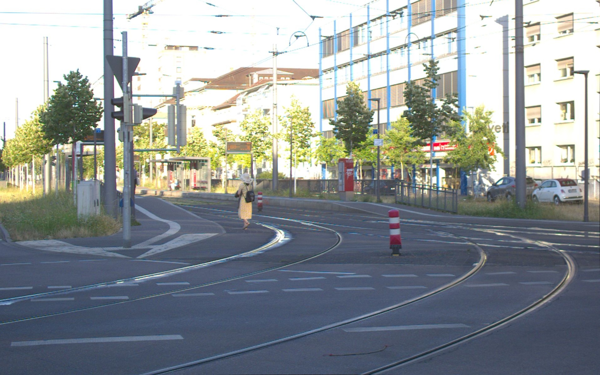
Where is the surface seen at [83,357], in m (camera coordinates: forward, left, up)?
(9.07, 1.82, -1.46)

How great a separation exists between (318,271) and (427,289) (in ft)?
9.12

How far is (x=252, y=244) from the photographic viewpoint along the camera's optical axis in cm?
2257

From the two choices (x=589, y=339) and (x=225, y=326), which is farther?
(x=225, y=326)

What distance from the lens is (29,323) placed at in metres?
11.1

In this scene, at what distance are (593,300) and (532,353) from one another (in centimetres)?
398

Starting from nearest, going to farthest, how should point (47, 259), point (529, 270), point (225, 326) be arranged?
point (225, 326), point (529, 270), point (47, 259)

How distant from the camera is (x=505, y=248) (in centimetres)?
2072

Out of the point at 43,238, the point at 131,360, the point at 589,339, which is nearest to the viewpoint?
the point at 131,360

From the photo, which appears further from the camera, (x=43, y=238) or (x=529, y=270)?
(x=43, y=238)

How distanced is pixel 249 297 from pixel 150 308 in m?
1.40

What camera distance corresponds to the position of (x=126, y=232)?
27.5 metres

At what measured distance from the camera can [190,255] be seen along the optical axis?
785 inches

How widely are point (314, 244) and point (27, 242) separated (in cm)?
709

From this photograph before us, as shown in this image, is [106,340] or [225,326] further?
[225,326]

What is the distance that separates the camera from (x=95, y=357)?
29.9 feet

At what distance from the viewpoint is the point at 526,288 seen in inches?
550

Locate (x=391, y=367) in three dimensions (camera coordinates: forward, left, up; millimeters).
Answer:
(8538, -748, -1459)

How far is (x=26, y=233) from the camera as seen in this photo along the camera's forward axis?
26.1 meters

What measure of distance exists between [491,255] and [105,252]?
7.39m

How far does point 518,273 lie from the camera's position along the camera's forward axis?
52.1ft

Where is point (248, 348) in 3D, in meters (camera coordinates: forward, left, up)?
(9.40, 0.43, -1.44)

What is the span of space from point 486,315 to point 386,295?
2103 mm
